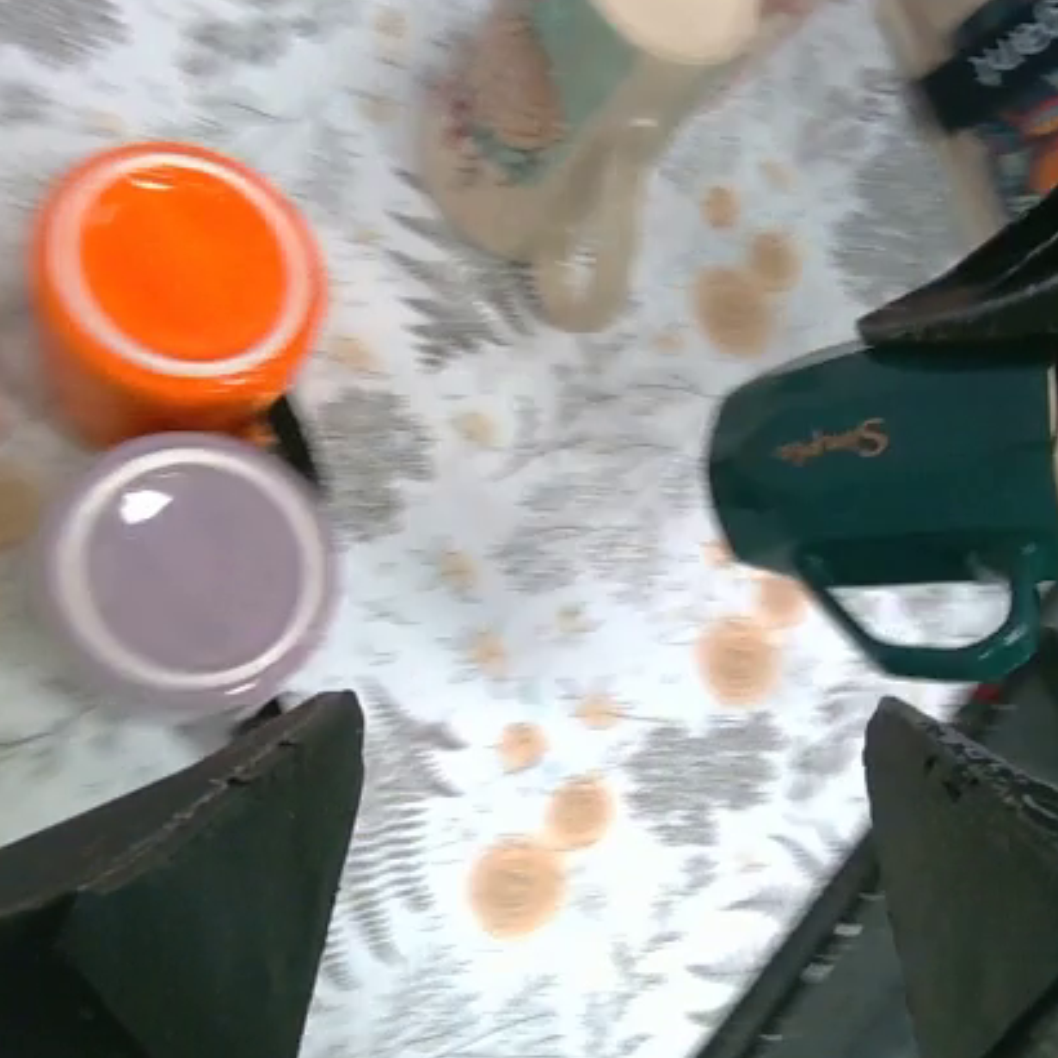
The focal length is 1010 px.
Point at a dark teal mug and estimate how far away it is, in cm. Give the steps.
Pixel: (865, 470)
Opposite edges: (898, 674), (921, 357)
Size in the image = √((921 − 898)² + (674 − 357)²) = 318 px
Physical size ≈ 8.8 cm
Depth = focal length × physical size / size in the image = 1010 × 8.8 / 318 = 27.9 cm
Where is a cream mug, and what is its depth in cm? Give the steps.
Pixel: (550, 117)
Opposite edges: (467, 52), (661, 148)
Size in the image = √((661 − 467)² + (148 − 52)²) = 216 px
Physical size ≈ 8.2 cm
Depth = focal length × physical size / size in the image = 1010 × 8.2 / 216 = 38.3 cm
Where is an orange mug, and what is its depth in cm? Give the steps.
Pixel: (179, 272)
Opposite edges: (37, 303), (322, 275)
Size in the image = √((322 − 37)² + (303 − 275)²) = 286 px
Physical size ≈ 8.1 cm
Depth = focal length × physical size / size in the image = 1010 × 8.1 / 286 = 28.6 cm
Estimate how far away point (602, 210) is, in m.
0.373
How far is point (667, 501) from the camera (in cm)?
46.8
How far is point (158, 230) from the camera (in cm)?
29.8
